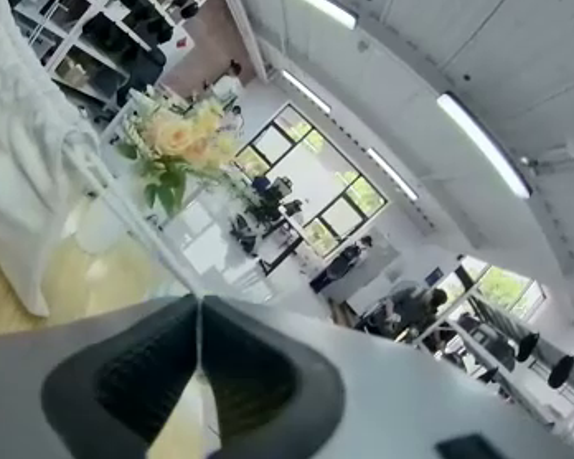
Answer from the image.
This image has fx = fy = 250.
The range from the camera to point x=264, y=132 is 4.83 m.
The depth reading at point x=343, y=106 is 4.06 m.
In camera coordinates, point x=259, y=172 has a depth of 5.00 m.
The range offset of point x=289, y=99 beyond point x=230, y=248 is 1.49 m.
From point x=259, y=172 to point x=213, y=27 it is 2.97 m.
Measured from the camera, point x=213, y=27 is 3.31 m away.
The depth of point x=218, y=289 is 2.33 m.
